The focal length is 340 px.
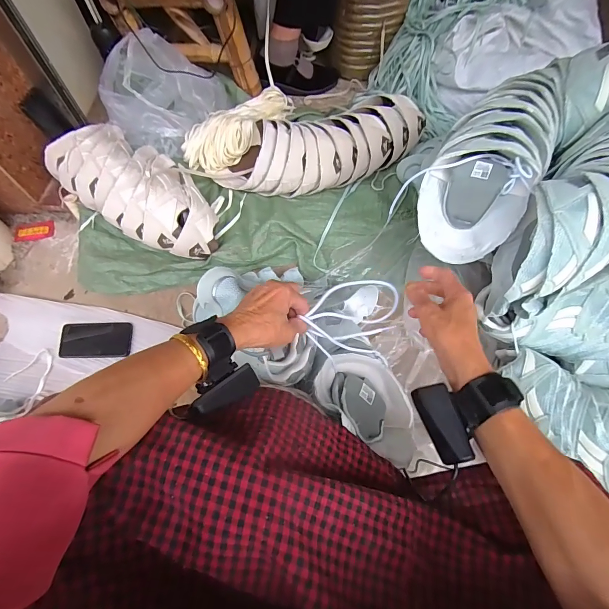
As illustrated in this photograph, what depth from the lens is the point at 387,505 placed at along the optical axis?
312 millimetres

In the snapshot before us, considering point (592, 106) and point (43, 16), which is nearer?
point (592, 106)

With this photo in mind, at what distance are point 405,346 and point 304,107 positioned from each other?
0.69 meters

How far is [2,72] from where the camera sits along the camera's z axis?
0.72 meters

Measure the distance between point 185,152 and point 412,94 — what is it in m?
0.58

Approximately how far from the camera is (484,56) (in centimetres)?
81.7

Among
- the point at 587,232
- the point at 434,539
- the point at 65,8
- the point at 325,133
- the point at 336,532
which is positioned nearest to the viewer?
the point at 336,532

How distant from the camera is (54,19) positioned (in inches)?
31.78

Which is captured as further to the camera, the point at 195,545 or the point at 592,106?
the point at 592,106

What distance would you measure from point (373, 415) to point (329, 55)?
1013 mm

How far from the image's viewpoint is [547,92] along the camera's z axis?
0.54 m

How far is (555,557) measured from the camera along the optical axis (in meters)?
0.25

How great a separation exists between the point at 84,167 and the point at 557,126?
2.839ft

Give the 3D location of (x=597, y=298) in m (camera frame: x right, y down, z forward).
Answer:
(0.486, -0.009, 0.567)

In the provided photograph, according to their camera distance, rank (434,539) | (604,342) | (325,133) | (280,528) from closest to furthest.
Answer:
(280,528) < (434,539) < (604,342) < (325,133)

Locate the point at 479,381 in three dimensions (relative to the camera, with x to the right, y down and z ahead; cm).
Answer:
(16.3, 7.1, 31.9)

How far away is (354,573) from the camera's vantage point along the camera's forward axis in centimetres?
28.0

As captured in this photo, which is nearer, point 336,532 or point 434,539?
point 336,532

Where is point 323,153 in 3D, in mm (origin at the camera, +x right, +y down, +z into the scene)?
(41, -319, 722)

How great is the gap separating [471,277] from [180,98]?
79.5 cm

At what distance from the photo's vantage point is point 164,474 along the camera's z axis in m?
0.28

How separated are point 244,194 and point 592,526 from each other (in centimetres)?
76.3

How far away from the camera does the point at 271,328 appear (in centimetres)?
38.9
